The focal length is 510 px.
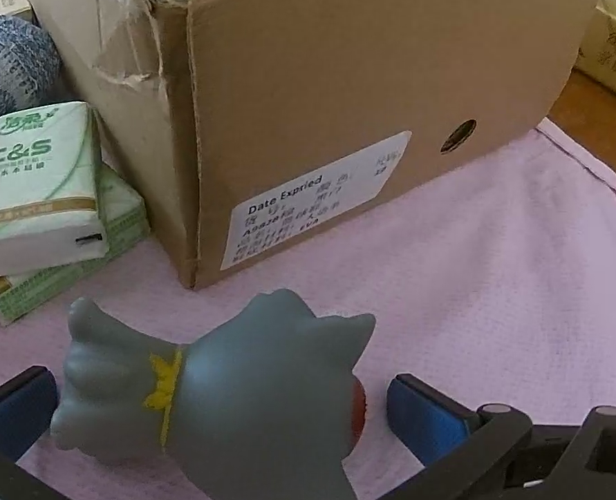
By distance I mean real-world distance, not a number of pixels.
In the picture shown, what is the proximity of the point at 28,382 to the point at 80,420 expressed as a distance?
1.8 cm

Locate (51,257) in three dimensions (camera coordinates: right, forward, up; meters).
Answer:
(-0.076, 0.140, -0.002)

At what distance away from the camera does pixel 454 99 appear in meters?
0.175

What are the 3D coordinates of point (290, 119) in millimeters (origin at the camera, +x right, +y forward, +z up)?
(-4, 126, 33)

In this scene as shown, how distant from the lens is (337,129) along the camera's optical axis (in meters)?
0.143

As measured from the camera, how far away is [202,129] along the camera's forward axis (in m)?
0.110

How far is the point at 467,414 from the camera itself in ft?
0.328

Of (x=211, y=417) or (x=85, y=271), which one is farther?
(x=85, y=271)

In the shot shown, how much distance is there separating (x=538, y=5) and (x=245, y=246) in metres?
0.143

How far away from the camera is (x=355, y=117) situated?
0.144m

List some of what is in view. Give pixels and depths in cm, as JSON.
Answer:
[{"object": "open cardboard box", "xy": [378, 59], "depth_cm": 13.2}, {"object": "grey rubbery cat-like toy", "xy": [220, 398], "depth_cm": 11.1}]

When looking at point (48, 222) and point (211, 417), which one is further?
point (48, 222)

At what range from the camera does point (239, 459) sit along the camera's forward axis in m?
0.109

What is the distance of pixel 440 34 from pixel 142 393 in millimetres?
128

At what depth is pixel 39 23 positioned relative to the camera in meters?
0.207

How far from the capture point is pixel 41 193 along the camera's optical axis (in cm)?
13.7

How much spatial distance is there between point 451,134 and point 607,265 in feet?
0.318

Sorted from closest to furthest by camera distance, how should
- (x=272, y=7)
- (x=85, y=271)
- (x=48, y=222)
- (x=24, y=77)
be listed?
(x=272, y=7)
(x=48, y=222)
(x=85, y=271)
(x=24, y=77)
